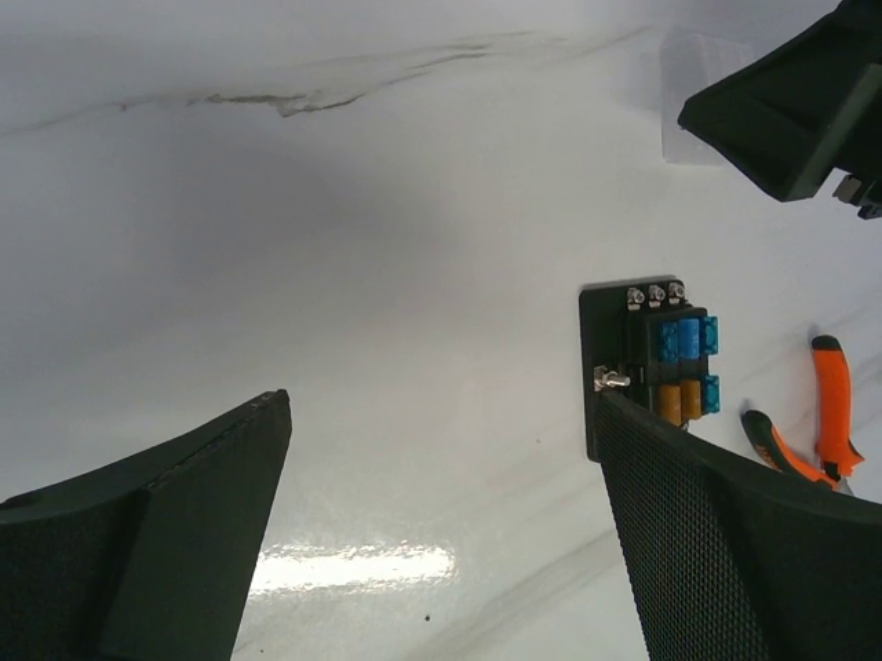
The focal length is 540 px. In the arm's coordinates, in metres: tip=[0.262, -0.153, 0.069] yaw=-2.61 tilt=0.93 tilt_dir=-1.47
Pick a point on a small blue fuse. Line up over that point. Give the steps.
Small blue fuse: at (669, 350)
Going straight down, the gripper lands at: (343, 371)
Error right in the picture ~ 0.151 m
Error up in the picture ~ 0.004 m
Picture right, in the arm's axes = (cos(yaw), sin(yaw)) = (cos(-2.61), sin(-2.61)) = (-0.862, -0.507)
Picture up, in the arm's axes = (-sin(yaw), cos(yaw)) = (0.507, -0.862)
Move = error right * picture right + error up * picture up = 0.151 * (-0.862, -0.507) + 0.004 * (0.507, -0.862) = (-0.128, -0.080) m
New position = tip + move = (0.262, -0.153) + (-0.128, -0.080) = (0.134, -0.233) m
Length of the move = sqrt((-0.128)**2 + (-0.080)**2) = 0.151 m
Lined up already (within 0.02 m)? 0.151 >= 0.02, so no
